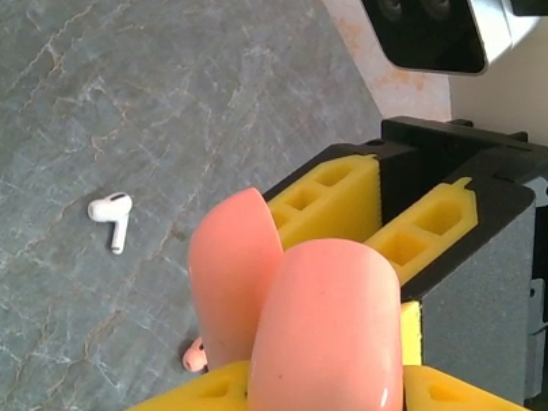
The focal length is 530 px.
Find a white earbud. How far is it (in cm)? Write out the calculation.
Pixel: (106, 210)
Edge pixels: (89, 217), (127, 225)
Apparent span = √((127 - 89)² + (225 - 217)²) = 39 px
Physical span ≈ 2.1 cm
Distance = focal length · physical span / apparent span = 530 · 2.1 / 39 = 28.5 cm
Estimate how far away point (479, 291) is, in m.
0.11
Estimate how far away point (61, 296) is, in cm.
26.3
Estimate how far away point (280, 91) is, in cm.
47.4
